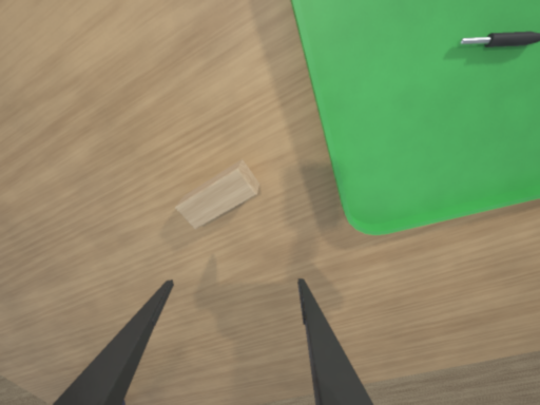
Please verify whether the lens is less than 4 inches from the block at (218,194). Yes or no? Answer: no
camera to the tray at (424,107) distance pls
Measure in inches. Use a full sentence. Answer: From the lens, the tray at (424,107) is about 7.4 inches away.
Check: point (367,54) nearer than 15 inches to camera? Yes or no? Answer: yes
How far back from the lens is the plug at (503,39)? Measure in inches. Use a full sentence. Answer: In this image, the depth of the plug at (503,39) is roughly 6.3 inches.
